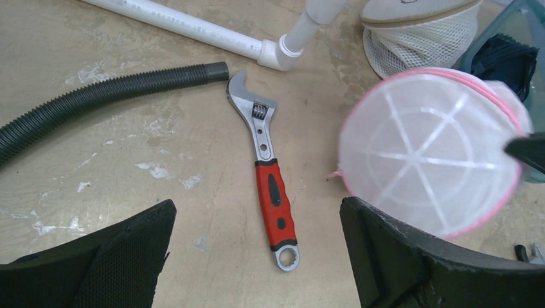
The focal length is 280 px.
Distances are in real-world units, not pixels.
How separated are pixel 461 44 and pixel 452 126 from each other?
0.704ft

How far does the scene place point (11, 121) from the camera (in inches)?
10.53

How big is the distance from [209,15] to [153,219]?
0.334m

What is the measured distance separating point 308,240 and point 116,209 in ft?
0.732

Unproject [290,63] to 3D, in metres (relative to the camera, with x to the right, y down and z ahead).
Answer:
(0.019, -0.123, 0.365)

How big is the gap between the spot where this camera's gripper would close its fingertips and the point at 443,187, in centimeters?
18.5

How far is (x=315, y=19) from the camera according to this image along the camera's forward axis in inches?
11.20

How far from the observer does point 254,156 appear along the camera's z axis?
34.7 cm

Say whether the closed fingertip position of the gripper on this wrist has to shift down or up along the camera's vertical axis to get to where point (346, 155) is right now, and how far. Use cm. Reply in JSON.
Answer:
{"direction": "up", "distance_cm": 2.6}

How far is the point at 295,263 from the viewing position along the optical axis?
327mm

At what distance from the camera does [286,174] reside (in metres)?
0.360

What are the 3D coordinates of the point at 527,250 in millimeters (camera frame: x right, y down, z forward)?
(454, 170, 494)

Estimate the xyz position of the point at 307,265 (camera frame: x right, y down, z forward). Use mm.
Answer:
(39, 136, 344)

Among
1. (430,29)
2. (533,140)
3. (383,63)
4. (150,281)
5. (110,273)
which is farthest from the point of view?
(383,63)

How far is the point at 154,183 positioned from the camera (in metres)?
0.302

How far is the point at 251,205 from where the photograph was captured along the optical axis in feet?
1.098

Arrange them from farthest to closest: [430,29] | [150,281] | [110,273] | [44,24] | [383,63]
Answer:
1. [383,63]
2. [430,29]
3. [44,24]
4. [150,281]
5. [110,273]

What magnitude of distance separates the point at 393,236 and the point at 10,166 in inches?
13.28

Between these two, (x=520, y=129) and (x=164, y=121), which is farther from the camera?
(x=164, y=121)

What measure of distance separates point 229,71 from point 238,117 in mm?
63

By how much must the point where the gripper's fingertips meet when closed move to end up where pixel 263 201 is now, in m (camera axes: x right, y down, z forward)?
(-0.007, 0.028, 0.179)

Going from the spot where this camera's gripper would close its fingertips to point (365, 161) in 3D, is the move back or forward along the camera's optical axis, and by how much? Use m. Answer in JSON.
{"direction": "forward", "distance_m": 0.139}

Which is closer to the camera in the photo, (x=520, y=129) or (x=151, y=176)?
(x=520, y=129)

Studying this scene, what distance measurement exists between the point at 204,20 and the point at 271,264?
1.013 feet

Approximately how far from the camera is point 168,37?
0.343 metres

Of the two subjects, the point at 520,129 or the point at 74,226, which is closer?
the point at 520,129

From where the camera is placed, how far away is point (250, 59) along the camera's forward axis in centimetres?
37.6
